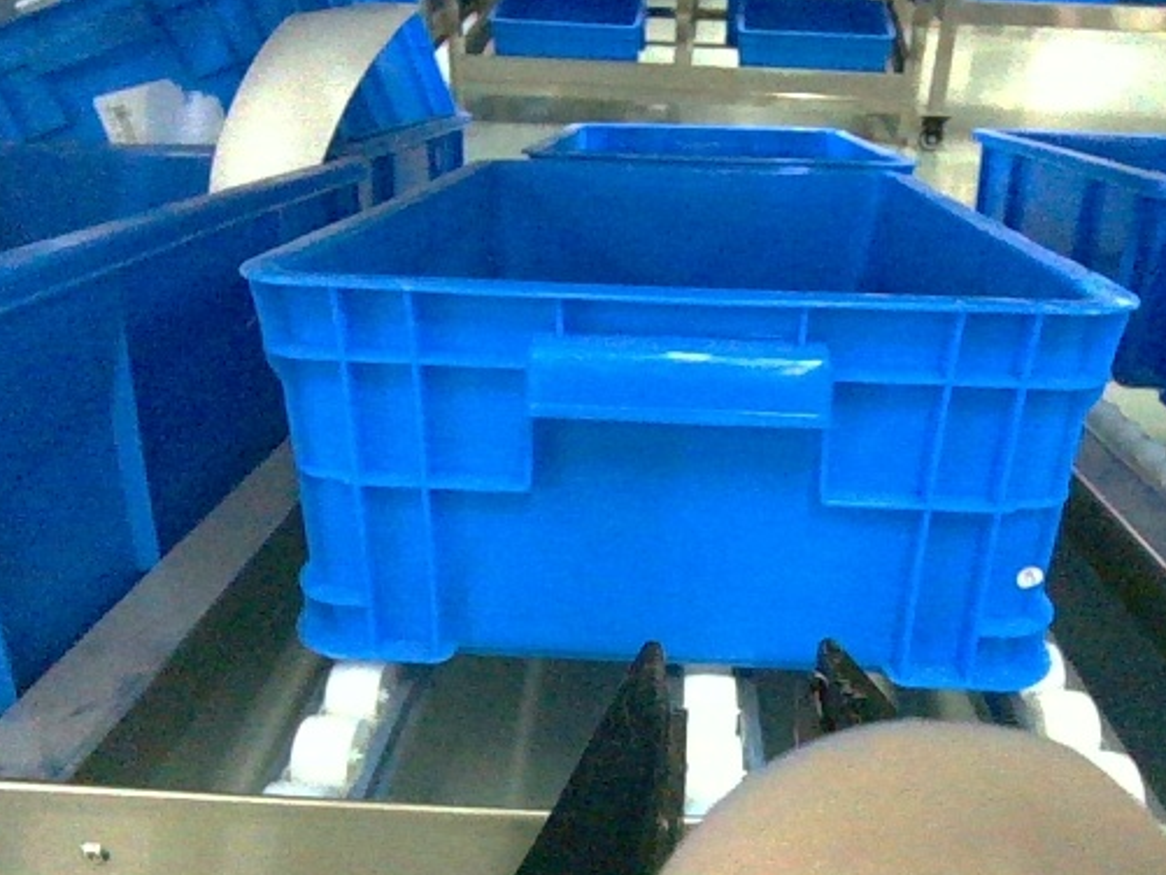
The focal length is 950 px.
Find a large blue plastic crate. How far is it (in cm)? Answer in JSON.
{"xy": [731, 415], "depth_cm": 30.9}
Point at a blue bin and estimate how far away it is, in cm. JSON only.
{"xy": [1113, 201], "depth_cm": 73.1}
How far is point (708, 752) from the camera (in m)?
0.35
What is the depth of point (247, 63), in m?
0.70
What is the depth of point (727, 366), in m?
0.30
